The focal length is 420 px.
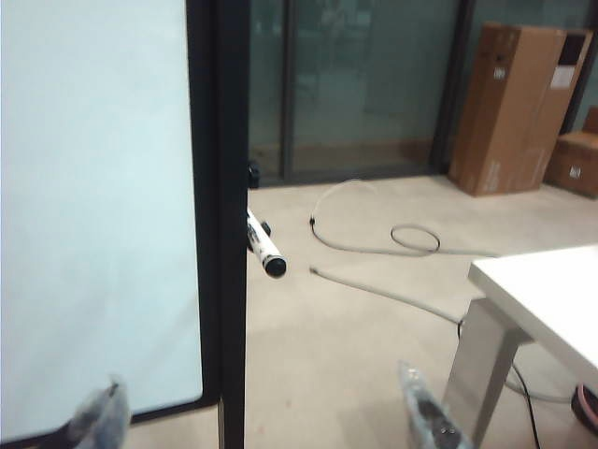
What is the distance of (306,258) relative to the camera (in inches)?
76.11

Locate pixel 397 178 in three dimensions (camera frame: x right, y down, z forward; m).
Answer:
(0.659, -0.317, 3.001)

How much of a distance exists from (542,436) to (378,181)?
1.962 metres

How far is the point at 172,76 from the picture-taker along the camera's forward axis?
0.264 meters

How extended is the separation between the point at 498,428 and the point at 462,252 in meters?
1.049

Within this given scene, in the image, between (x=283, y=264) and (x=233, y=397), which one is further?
(x=233, y=397)

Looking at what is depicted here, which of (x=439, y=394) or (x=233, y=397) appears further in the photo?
(x=439, y=394)

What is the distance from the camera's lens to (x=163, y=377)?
366mm

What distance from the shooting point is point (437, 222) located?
2403mm

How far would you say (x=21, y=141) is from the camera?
25.0 cm

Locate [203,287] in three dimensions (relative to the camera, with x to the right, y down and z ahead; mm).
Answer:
(-80, 51, 338)

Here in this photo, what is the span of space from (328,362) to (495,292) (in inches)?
38.15

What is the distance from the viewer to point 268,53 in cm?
224.5

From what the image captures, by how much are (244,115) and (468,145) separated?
2811 mm

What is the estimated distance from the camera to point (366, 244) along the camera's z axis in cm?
210.4

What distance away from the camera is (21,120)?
24.6 centimetres

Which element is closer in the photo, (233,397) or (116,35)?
(116,35)

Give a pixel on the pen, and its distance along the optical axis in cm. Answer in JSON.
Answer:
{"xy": [262, 243], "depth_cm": 30.6}
